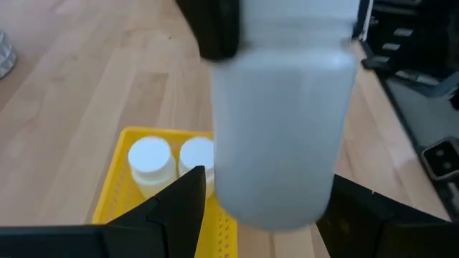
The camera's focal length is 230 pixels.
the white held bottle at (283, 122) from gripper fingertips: 6 centimeters
